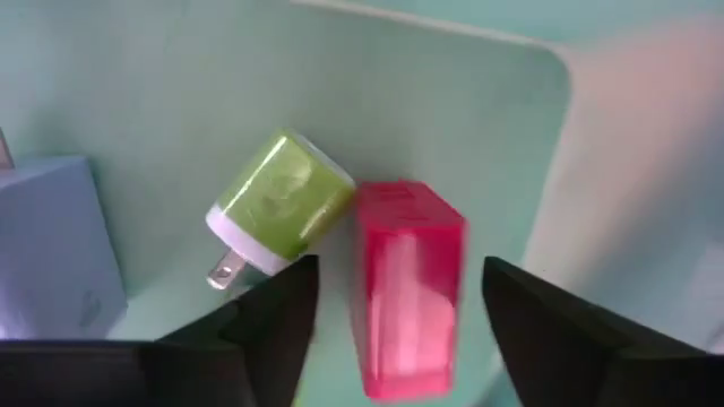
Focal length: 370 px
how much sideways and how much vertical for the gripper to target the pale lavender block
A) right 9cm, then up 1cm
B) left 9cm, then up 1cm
B
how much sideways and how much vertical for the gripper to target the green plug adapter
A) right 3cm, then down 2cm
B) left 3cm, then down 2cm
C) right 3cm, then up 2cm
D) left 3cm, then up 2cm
D
